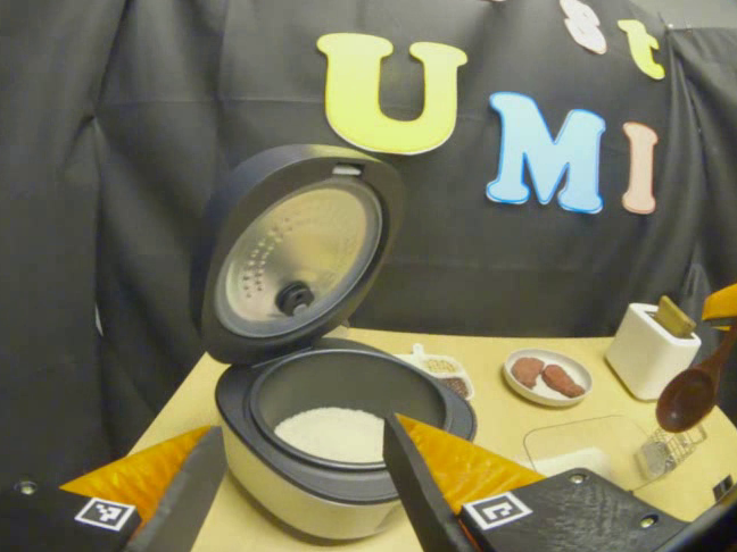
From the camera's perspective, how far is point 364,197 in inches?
14.68

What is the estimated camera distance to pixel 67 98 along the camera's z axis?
1.668ft

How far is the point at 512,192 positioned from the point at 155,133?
903 millimetres

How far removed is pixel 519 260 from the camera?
92.0cm

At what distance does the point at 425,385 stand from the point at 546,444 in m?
0.310

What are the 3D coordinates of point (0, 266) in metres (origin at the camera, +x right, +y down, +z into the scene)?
(-0.688, -0.005, 0.424)

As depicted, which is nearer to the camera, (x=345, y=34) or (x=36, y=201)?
(x=36, y=201)

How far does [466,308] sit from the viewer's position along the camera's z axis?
3.112 feet

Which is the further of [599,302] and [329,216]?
[599,302]

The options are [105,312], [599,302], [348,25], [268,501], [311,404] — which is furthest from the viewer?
[599,302]

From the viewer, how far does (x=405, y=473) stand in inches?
4.45

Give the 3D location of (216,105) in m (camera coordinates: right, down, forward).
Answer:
(-0.338, -0.452, 0.702)

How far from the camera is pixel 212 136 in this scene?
0.727 meters

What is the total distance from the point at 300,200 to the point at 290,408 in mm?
285

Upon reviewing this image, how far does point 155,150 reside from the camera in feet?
2.354

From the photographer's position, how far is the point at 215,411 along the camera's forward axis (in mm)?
503

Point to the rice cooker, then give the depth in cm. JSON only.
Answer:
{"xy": [324, 484], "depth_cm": 25.4}

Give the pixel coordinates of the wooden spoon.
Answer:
(693,391)

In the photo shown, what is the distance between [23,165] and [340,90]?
2.374 ft
